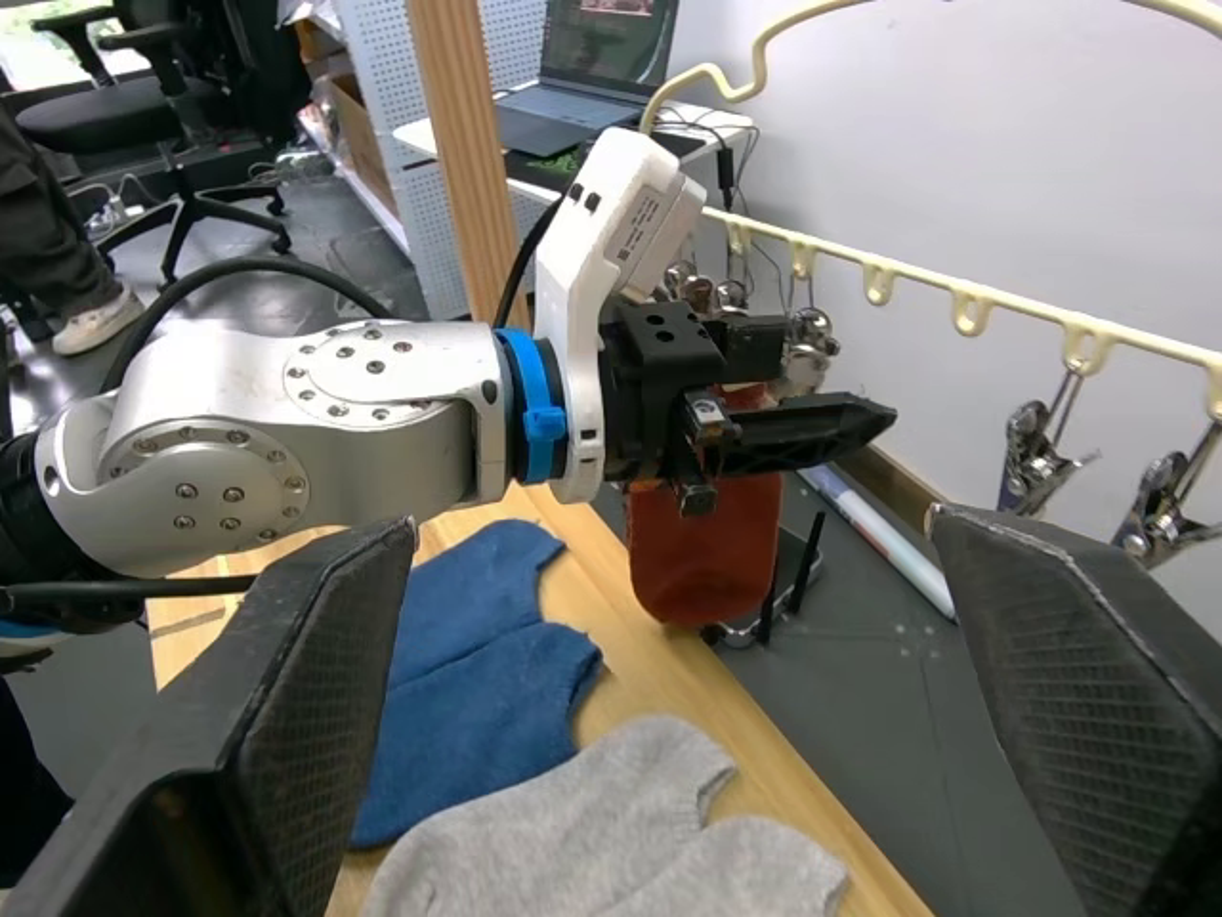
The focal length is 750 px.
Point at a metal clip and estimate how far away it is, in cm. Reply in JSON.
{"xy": [1037, 472], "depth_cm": 21.8}
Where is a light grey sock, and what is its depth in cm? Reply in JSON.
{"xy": [566, 841], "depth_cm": 34.7}
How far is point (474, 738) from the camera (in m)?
0.391
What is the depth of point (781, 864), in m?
0.335
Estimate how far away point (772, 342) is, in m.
0.275
